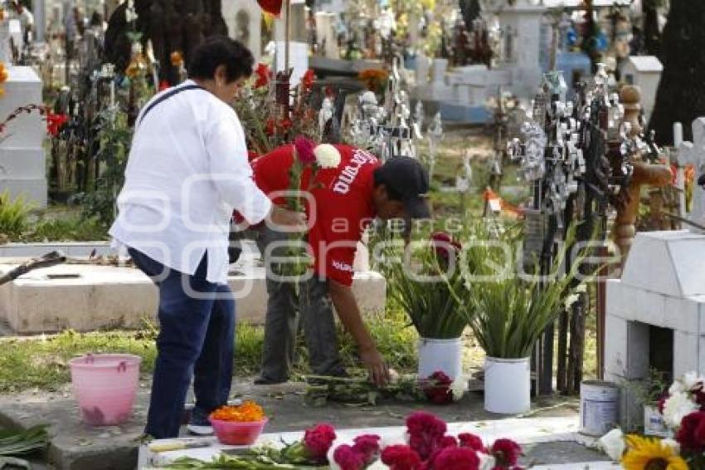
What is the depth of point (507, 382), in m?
10.309
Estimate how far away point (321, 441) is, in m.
8.341
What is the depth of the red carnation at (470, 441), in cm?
754.4
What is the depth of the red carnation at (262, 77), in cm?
1631.3
